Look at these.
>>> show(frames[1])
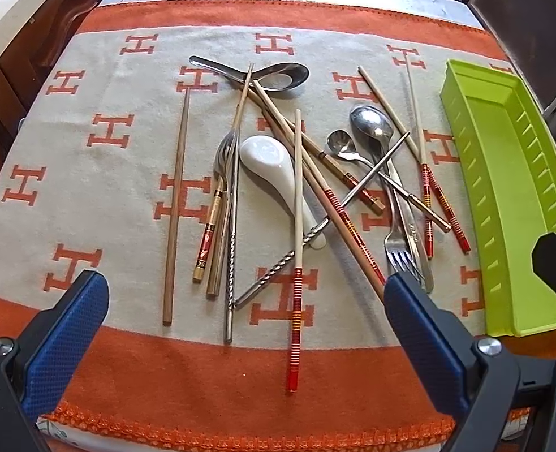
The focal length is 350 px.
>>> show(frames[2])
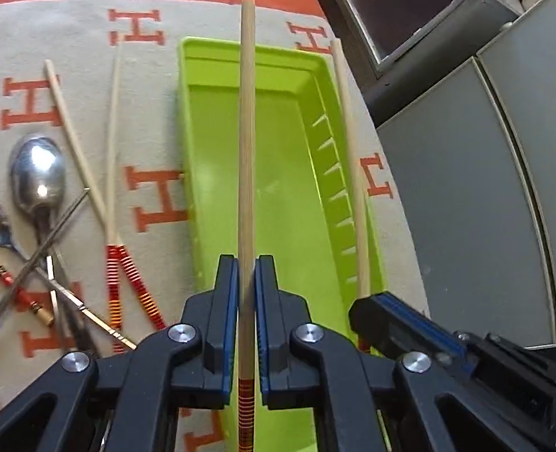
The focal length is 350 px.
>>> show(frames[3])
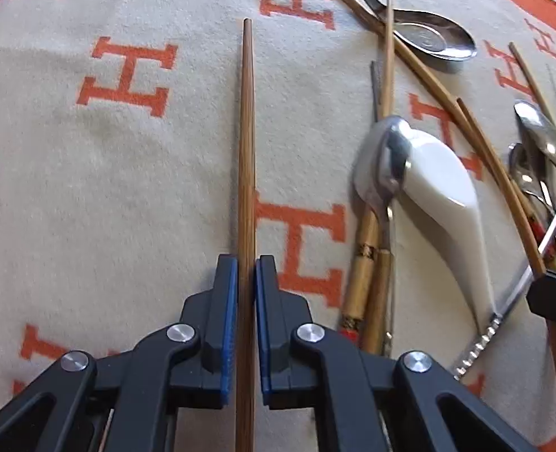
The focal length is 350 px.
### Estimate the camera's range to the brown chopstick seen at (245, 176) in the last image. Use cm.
14.4 centimetres

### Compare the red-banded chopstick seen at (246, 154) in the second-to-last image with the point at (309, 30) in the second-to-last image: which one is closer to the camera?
The red-banded chopstick seen at (246, 154) in the second-to-last image

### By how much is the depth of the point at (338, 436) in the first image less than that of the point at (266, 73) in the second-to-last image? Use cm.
3.4 centimetres

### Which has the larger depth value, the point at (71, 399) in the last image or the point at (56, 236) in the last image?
The point at (56, 236) in the last image

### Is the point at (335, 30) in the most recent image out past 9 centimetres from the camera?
Yes

